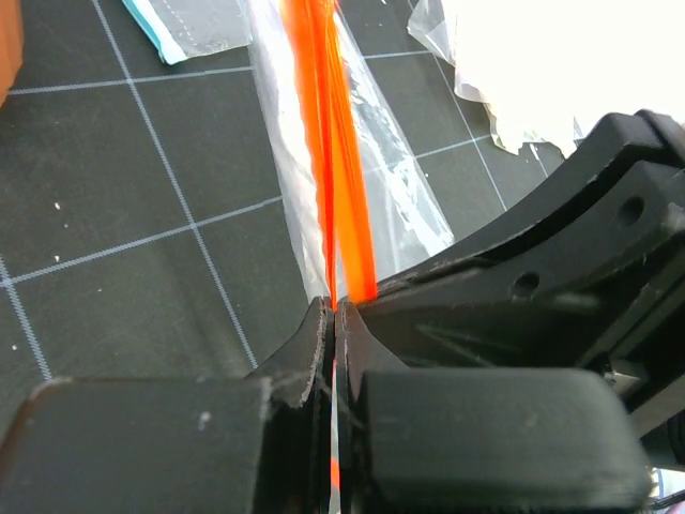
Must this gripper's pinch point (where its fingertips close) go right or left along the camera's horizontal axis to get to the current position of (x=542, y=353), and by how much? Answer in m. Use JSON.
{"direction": "right", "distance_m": 0.068}

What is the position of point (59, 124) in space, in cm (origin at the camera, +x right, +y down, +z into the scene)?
(-17.3, -8.2, 25.3)

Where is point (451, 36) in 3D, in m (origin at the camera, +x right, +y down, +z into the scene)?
(0.108, -0.224, 0.420)

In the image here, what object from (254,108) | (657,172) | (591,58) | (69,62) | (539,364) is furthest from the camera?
(591,58)

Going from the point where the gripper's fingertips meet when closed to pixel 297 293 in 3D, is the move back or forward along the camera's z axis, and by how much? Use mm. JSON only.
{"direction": "forward", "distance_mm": 155}

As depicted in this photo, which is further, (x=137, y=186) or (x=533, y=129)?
(x=533, y=129)

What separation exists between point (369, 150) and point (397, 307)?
25.1 centimetres

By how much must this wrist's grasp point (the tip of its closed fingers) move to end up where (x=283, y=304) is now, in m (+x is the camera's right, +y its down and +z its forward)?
(-0.039, 0.014, 0.148)

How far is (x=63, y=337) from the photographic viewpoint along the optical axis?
0.747 ft

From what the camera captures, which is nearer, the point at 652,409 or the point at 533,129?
the point at 652,409

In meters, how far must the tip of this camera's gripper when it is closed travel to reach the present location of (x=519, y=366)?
0.066

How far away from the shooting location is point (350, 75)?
38.3 centimetres

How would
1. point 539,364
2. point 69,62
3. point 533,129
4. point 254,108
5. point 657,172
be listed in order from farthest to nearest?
1. point 533,129
2. point 254,108
3. point 69,62
4. point 539,364
5. point 657,172

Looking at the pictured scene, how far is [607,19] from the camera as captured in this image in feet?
1.869

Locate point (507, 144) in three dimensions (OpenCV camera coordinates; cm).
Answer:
(18.5, -13.0, 47.1)

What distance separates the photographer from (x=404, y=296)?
14.9cm

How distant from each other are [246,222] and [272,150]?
6.4 centimetres

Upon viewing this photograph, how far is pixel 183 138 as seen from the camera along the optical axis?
290mm

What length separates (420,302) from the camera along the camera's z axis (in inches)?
5.69

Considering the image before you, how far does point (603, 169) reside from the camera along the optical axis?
4.53 inches

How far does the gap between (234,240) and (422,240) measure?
0.169m

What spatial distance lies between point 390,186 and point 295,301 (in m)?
0.140

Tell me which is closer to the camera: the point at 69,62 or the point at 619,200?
the point at 619,200

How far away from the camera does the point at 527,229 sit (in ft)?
0.428

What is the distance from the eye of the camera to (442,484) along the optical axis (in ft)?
0.095

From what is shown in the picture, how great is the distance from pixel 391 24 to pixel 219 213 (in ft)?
0.948

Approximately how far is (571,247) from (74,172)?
10.51 inches
